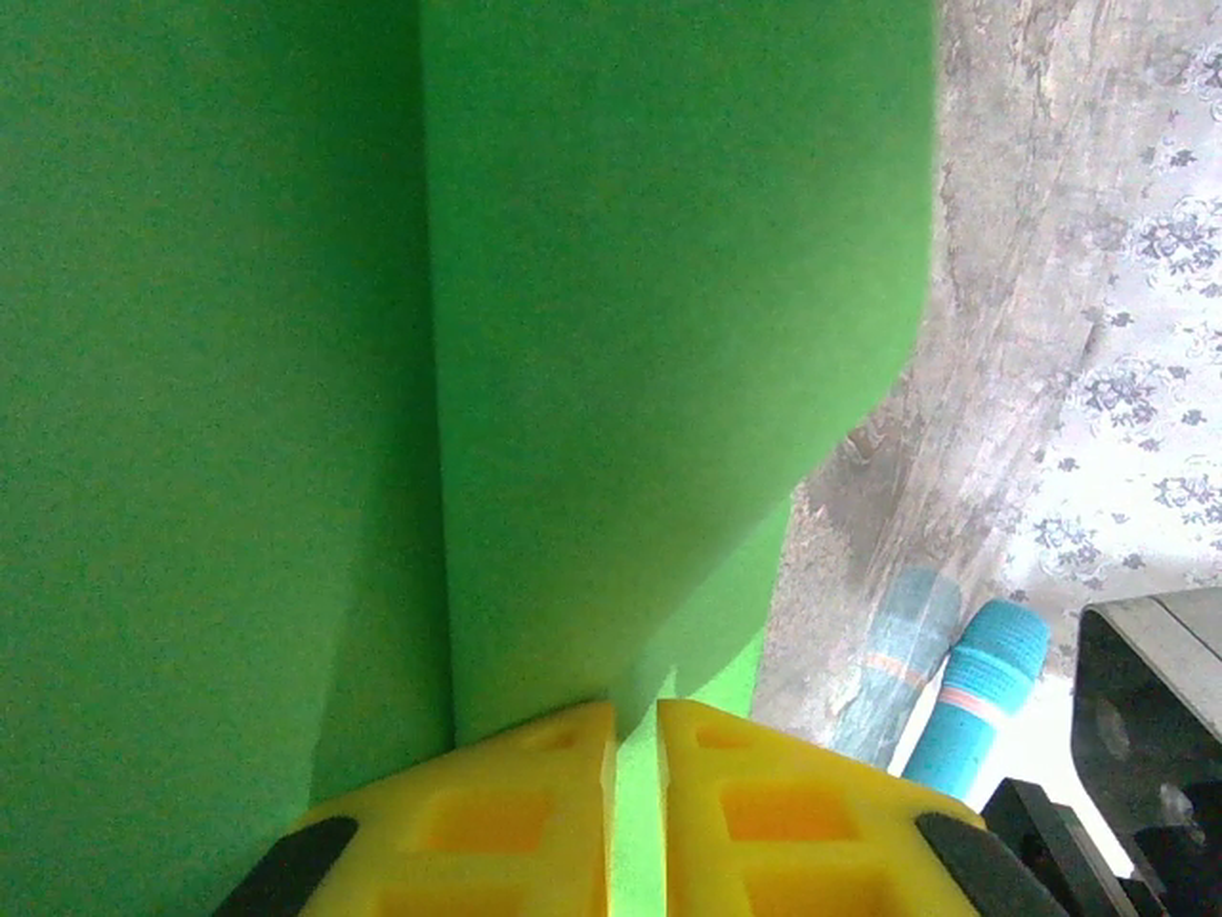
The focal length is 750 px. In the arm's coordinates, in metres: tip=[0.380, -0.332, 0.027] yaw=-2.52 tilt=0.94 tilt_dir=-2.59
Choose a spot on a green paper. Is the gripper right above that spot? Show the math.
Green paper: at (573, 383)
Spot straight below the gripper: (578, 710)
Offset right in the image ≈ -0.003 m
Offset up in the image ≈ 0.048 m
Image right, in the arm's axes = (cos(yaw), sin(yaw)) = (cos(-2.52), sin(-2.52)) = (-0.813, -0.582)
Image up, in the arm's axes = (-sin(yaw), cos(yaw)) = (0.582, -0.813)
Move = offset right * image right + offset up * image up = -0.003 * (-0.813, -0.582) + 0.048 * (0.582, -0.813) = (0.030, -0.037) m
Target = tip + move = (0.380, -0.332) + (0.030, -0.037) = (0.410, -0.369) m
Distance to move = sqrt(0.030^2 + (-0.037)^2) = 0.048 m
Lined up (within 0.02 m)? 0.048 >= 0.02, so no
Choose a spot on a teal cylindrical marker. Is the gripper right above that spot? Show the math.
Teal cylindrical marker: at (978, 688)
Spot straight below the gripper: (578, 710)
Offset right in the image ≈ 0.298 m
Offset up in the image ≈ -0.230 m (measured parallel to the ground, though from here the point appears above the landing spot)
Image right, in the arm's axes = (cos(yaw), sin(yaw)) = (cos(-2.52), sin(-2.52)) = (-0.813, -0.582)
Image up, in the arm's axes = (-sin(yaw), cos(yaw)) = (0.582, -0.813)
Move = offset right * image right + offset up * image up = 0.298 * (-0.813, -0.582) + (-0.230) * (0.582, -0.813) = (-0.376, 0.014) m
Target = tip + move = (0.380, -0.332) + (-0.376, 0.014) = (0.004, -0.318) m
Distance to move = sqrt((-0.376)^2 + 0.014^2) = 0.376 m
Lined up (within 0.02 m)? 0.376 >= 0.02, so no
